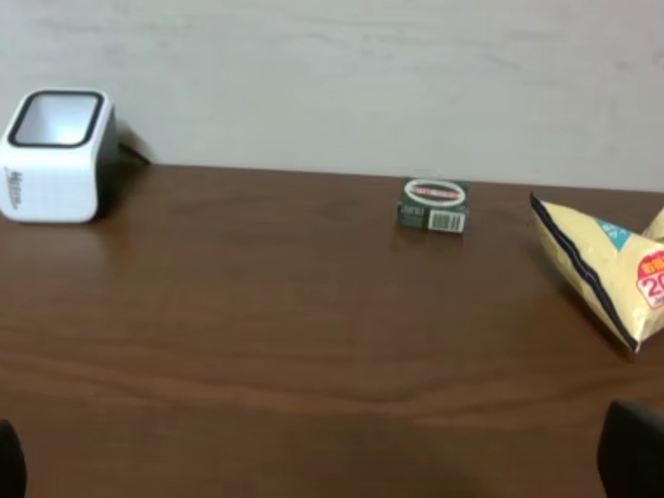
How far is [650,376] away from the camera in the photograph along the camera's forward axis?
372mm

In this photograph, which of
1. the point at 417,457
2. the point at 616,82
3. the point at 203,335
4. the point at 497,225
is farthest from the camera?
the point at 616,82

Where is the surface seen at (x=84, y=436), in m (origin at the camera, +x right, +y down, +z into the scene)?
(-0.132, 0.100, 0.293)

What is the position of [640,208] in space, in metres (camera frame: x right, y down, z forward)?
(0.320, -0.042, 0.605)

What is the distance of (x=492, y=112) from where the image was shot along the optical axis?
0.598m

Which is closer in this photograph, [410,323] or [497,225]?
[410,323]

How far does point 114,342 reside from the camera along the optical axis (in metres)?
0.359

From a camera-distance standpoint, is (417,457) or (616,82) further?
(616,82)

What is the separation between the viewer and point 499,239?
517 mm

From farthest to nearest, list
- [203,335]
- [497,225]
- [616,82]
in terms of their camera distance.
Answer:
[616,82], [497,225], [203,335]

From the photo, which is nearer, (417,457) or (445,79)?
(417,457)

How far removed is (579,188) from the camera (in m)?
0.635

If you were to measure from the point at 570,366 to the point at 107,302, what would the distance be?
0.318 meters

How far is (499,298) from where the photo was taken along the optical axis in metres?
0.436

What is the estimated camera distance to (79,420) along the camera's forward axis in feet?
0.990

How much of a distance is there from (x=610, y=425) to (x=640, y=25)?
583 millimetres

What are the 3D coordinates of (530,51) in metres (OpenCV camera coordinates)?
(0.195, -0.194, 0.569)

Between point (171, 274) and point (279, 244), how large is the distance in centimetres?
9.7

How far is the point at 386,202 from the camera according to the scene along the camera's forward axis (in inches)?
22.30

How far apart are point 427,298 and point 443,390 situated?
97 mm

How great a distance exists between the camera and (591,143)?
0.617m

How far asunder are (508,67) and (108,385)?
18.69 inches

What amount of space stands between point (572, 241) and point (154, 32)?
16.83 inches
